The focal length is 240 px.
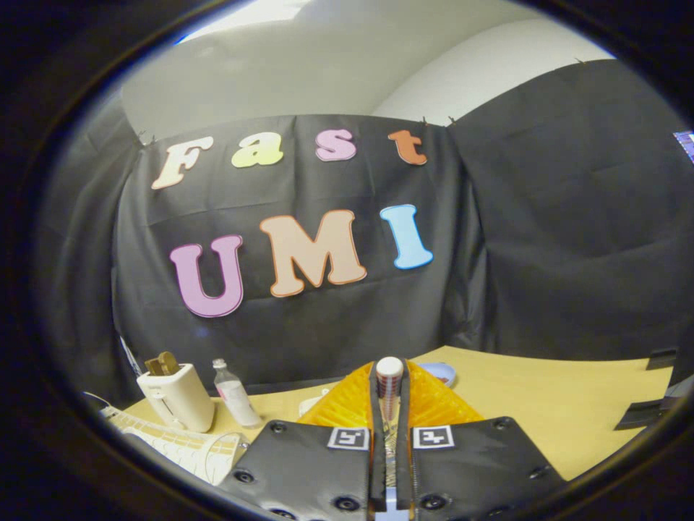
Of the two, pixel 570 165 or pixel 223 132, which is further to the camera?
pixel 223 132

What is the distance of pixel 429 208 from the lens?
1.013 metres

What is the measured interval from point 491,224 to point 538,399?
907mm

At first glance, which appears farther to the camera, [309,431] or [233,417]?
[233,417]

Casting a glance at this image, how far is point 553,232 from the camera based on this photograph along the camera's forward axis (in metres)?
0.636

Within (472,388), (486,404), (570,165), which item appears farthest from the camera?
(570,165)

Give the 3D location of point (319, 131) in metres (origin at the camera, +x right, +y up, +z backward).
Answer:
(-0.168, 0.718, -0.994)

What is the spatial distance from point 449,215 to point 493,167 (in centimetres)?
36.2

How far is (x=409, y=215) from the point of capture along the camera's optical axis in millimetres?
983

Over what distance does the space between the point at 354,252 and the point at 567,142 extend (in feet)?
3.409

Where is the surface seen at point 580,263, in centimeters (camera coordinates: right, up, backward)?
(80.7, -0.1, -52.5)

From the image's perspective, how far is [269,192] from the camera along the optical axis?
0.881 metres

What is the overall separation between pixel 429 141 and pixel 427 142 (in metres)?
0.014

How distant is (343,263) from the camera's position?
898 millimetres

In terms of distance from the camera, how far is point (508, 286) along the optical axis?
0.839 m

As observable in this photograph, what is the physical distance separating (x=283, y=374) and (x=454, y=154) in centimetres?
143.9

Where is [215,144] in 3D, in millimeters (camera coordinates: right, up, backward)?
(-663, 629, -870)

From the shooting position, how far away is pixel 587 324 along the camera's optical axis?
475 millimetres

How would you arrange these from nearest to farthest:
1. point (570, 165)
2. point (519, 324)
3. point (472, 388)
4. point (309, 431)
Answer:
point (309, 431) < point (472, 388) < point (570, 165) < point (519, 324)

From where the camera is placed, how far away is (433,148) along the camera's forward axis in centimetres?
111.0

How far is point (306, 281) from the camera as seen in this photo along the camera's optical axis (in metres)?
0.863

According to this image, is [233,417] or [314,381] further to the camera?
[314,381]

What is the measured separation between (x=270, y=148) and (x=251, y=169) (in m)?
0.144
